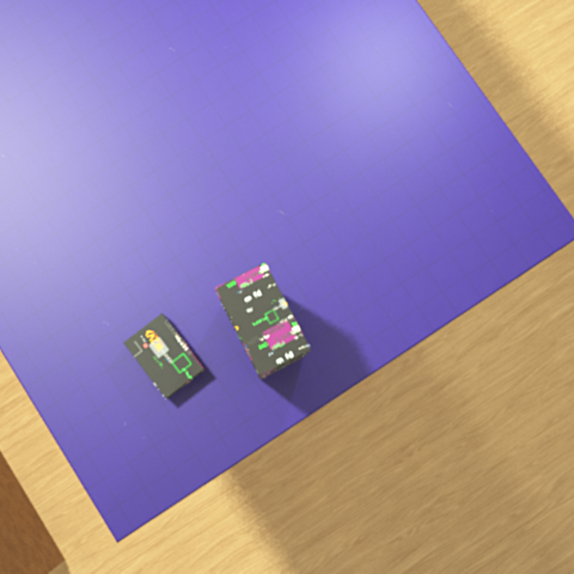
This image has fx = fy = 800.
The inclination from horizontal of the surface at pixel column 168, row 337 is 0°.
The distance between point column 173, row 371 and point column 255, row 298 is 19 centimeters.
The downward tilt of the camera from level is 82°.
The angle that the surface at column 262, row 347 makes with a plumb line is 90°.
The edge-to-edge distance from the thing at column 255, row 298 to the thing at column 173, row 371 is 6 centimeters.
